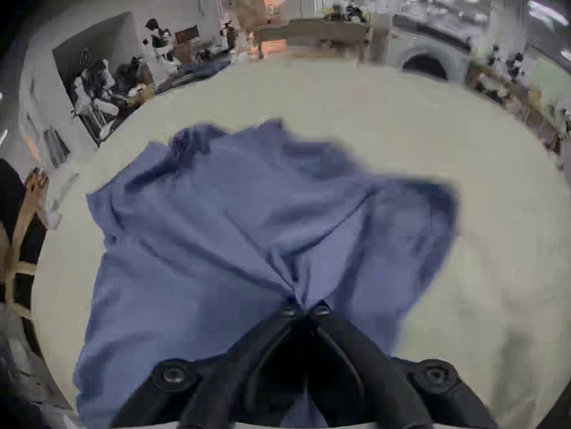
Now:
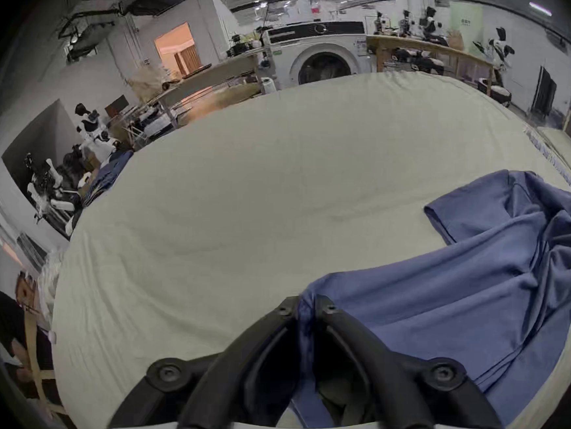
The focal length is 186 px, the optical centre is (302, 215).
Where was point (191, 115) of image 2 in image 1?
[277, 57]
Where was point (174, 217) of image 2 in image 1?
[352, 113]
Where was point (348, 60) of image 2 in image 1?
[448, 71]
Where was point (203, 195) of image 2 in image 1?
[381, 111]
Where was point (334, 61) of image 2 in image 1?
[435, 65]
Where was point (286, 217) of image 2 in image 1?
[461, 155]
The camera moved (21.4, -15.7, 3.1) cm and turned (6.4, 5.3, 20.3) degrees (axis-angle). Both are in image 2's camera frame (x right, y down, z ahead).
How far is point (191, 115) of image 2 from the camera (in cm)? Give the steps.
Same point in image 1: (277, 57)
Lens distortion: too large to triangulate
Depth ≈ 120.4 cm
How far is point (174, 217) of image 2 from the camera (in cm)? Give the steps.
Same point in image 1: (352, 113)
Lens distortion: too large to triangulate
Depth ≈ 26.7 cm
